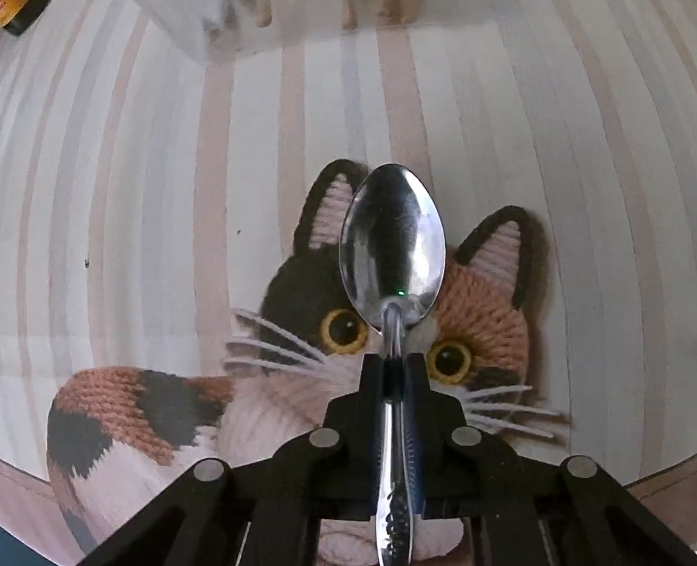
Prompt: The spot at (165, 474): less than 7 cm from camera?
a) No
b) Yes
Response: a

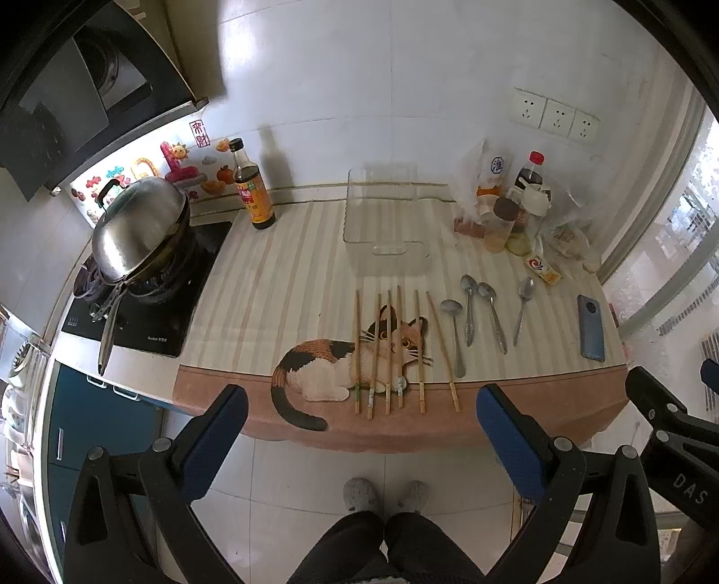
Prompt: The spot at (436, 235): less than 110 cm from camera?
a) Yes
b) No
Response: a

